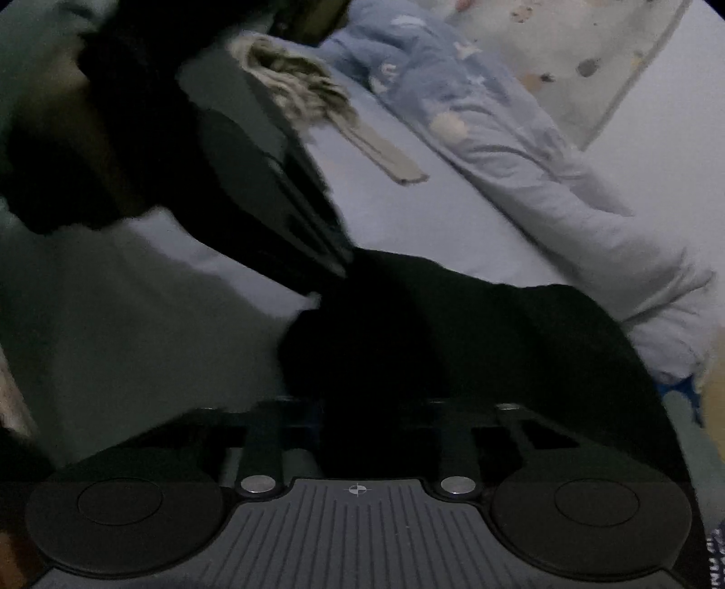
Question: How much distance separates the camera from the spot at pixel (493, 562)? No need to be exact.
Answer: 4 centimeters.

Question: Which is the more distant of the spot at pixel (525, 456) and the spot at pixel (336, 569)?
Answer: The spot at pixel (525, 456).

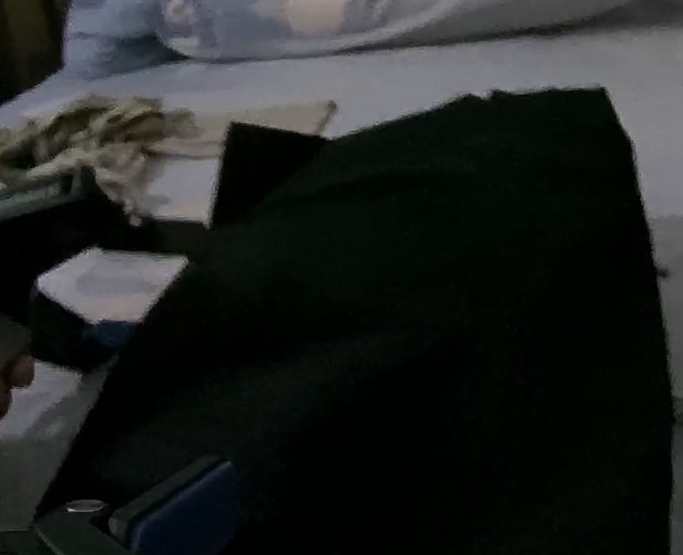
Question: How much distance separates the camera from the spot at pixel (16, 21)? No need to be exact.
Answer: 140 centimeters.

Question: Which is the more distant of the spot at pixel (103, 371) and the spot at pixel (67, 236)?
Answer: The spot at pixel (103, 371).

